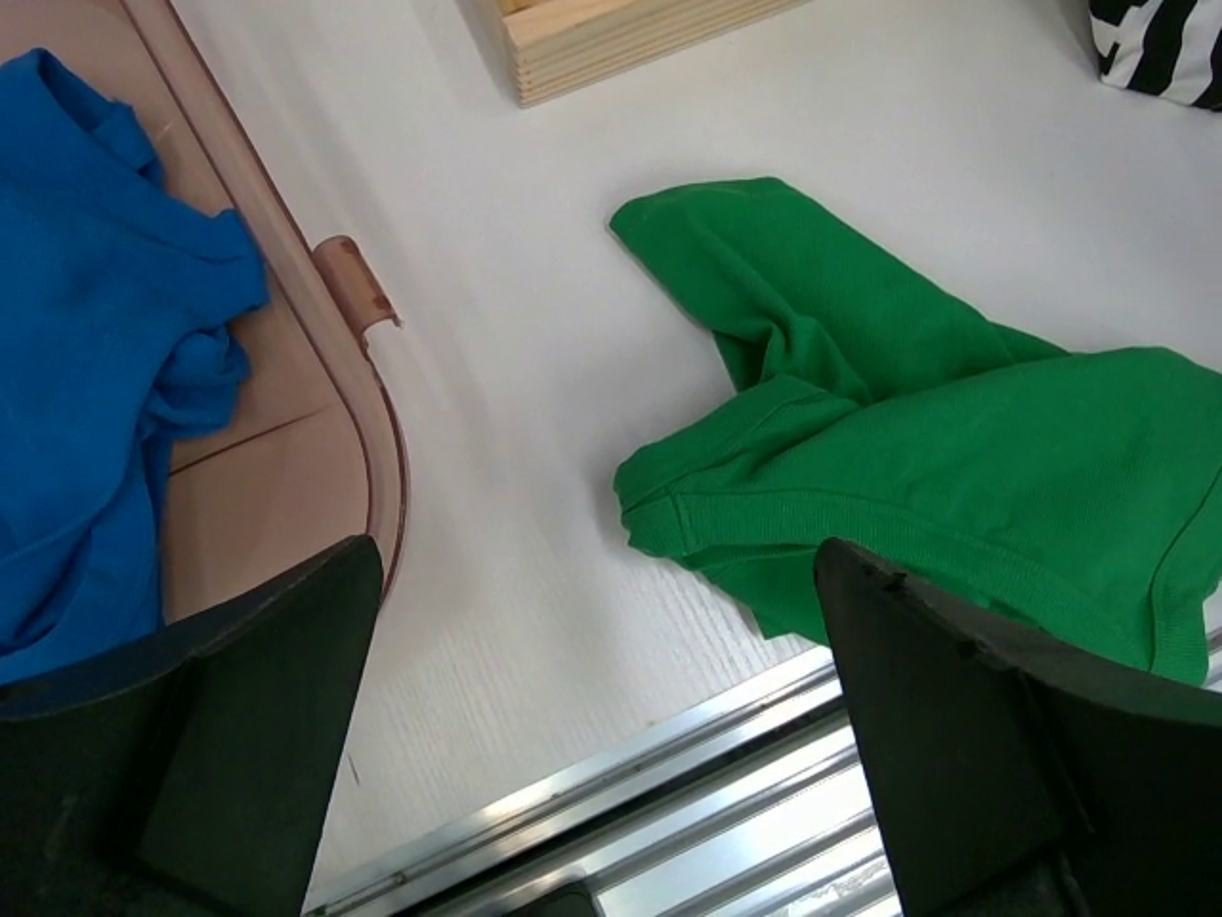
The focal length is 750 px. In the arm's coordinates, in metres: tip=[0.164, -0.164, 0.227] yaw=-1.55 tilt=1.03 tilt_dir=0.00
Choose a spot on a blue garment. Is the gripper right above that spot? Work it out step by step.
Blue garment: pixel (125, 281)
Spot straight below the gripper: (587, 576)
Error right in the image ≈ -0.209 m
Error up in the image ≈ 0.124 m
Image right, in the arm's axes = (cos(yaw), sin(yaw)) = (cos(-1.55), sin(-1.55)) = (0.021, -1.000)
Image up, in the arm's axes = (-sin(yaw), cos(yaw)) = (1.000, 0.021)
Move = error right × image right + error up × image up = -0.209 × (0.021, -1.000) + 0.124 × (1.000, 0.021) = (0.120, 0.212) m
Goal = tip + move = (0.164, -0.164) + (0.120, 0.212) = (0.284, 0.048) m
Length of the move = √(0.120² + 0.212²) = 0.244 m
Lined up (within 0.02 m)? 0.244 ≥ 0.02, so no
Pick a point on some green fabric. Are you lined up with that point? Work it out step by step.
Green fabric: pixel (1037, 476)
Spot straight below the gripper: (587, 576)
Error right in the image ≈ 0.200 m
Error up in the image ≈ 0.046 m
Image right, in the arm's axes = (cos(yaw), sin(yaw)) = (cos(-1.55), sin(-1.55)) = (0.021, -1.000)
Image up, in the arm's axes = (-sin(yaw), cos(yaw)) = (1.000, 0.021)
Move = error right × image right + error up × image up = 0.200 × (0.021, -1.000) + 0.046 × (1.000, 0.021) = (0.050, -0.199) m
Goal = tip + move = (0.164, -0.164) + (0.050, -0.199) = (0.214, -0.363) m
Length of the move = √(0.050² + (-0.199)²) = 0.205 m
Lined up (within 0.02 m)? 0.205 ≥ 0.02, so no
